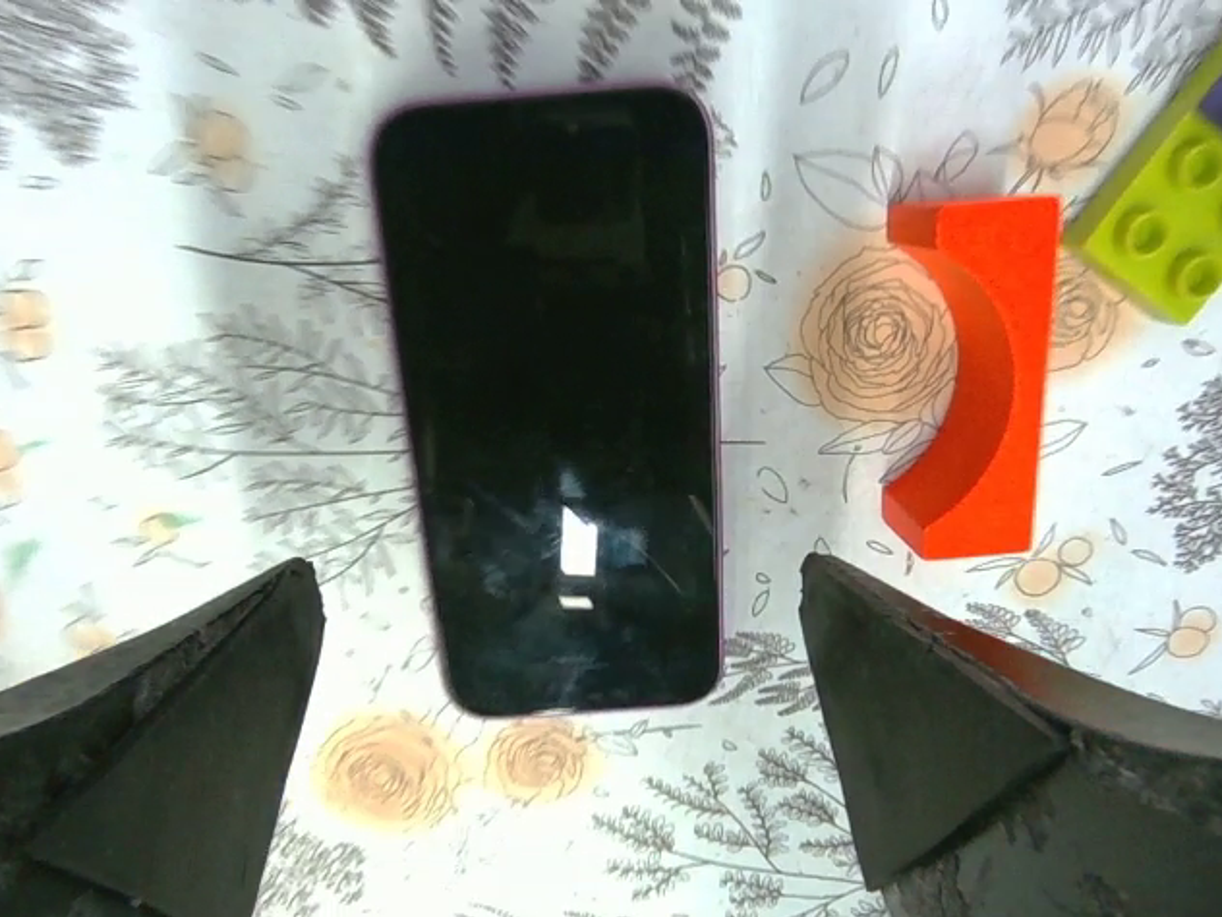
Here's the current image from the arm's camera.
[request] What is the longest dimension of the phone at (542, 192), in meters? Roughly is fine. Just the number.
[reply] 0.14
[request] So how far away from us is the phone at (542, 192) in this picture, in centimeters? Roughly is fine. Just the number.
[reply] 17
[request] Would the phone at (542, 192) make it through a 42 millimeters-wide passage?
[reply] No
